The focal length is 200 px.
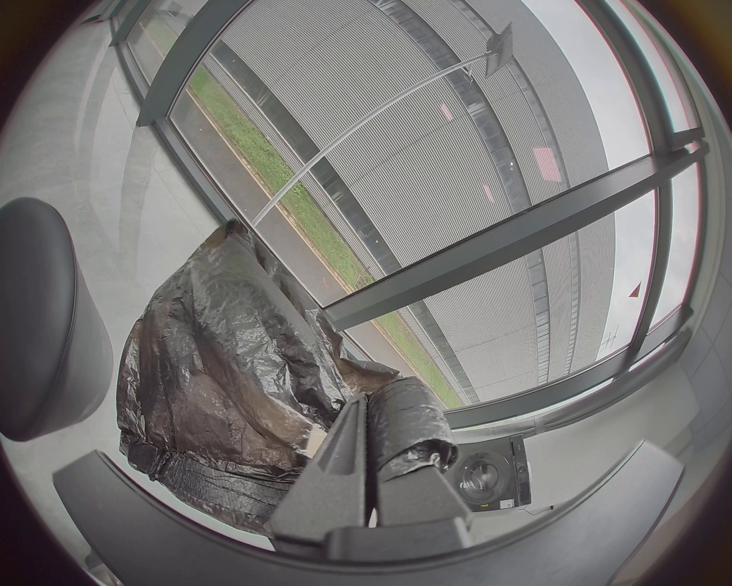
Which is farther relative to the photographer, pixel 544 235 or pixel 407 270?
pixel 407 270

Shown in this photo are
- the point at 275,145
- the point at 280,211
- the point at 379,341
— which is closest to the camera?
the point at 275,145

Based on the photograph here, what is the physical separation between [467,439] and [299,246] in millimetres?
2090

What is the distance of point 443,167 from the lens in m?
0.583

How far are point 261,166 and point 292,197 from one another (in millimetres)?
193

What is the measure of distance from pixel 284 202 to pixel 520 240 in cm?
90.3

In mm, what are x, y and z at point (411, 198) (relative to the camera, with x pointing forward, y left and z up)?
(670, -164, 348)

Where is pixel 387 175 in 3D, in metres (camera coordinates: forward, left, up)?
(0.629, -0.074, 0.417)

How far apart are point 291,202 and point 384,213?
1.274 ft

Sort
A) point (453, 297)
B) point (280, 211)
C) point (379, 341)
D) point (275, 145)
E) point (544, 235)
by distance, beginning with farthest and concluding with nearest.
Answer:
point (379, 341), point (453, 297), point (280, 211), point (275, 145), point (544, 235)

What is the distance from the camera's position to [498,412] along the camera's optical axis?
1307 mm

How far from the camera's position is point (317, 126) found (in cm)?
54.4

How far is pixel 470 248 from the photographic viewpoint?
65.5 centimetres

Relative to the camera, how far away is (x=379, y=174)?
63.1 cm

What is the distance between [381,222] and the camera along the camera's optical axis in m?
0.741

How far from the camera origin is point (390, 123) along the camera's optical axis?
0.512 metres

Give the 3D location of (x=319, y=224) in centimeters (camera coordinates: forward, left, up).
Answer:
(79.0, 19.4, 29.4)

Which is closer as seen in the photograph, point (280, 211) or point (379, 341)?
point (280, 211)

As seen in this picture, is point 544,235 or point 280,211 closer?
point 544,235

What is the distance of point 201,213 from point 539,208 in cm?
137.5

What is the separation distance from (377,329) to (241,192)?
98.3 cm

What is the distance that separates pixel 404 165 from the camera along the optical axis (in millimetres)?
598

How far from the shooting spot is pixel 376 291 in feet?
2.797
